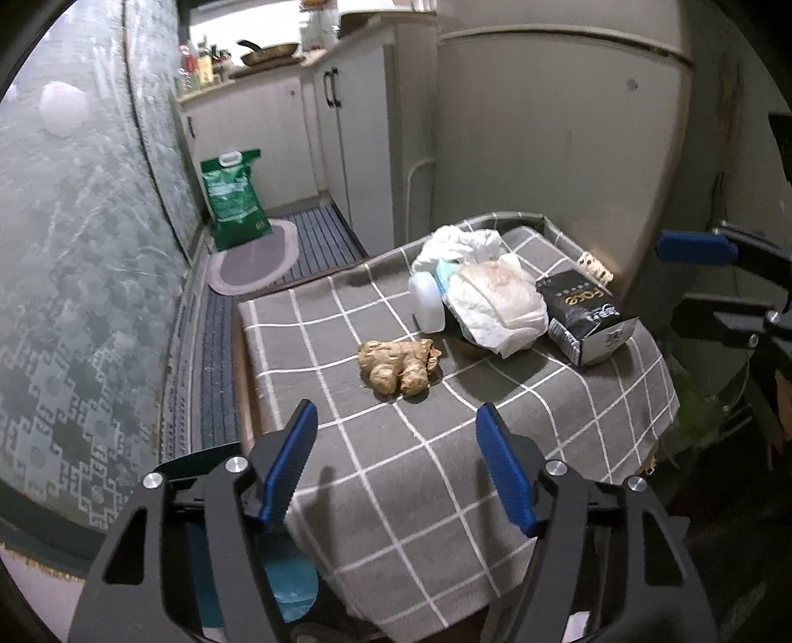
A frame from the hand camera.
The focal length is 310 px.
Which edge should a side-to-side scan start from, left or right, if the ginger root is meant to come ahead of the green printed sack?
right

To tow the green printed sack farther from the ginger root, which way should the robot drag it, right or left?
left

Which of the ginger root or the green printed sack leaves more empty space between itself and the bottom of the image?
the green printed sack

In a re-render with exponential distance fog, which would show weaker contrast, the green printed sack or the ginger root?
the green printed sack

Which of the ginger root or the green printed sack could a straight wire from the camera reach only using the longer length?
the green printed sack

